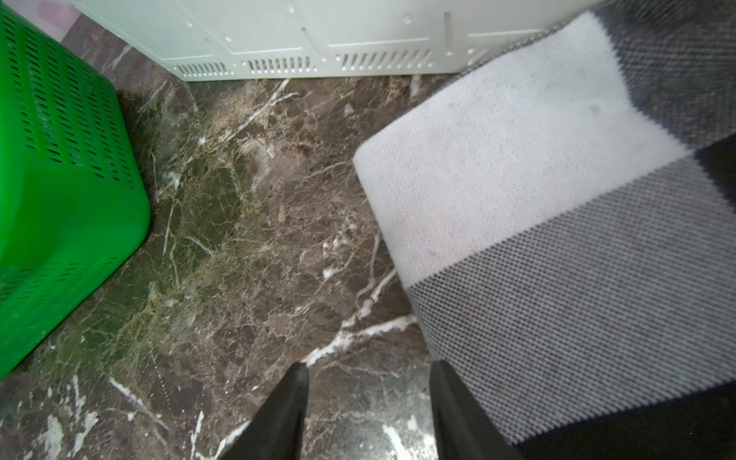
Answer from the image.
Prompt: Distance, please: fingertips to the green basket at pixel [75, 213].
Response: 22.4 cm

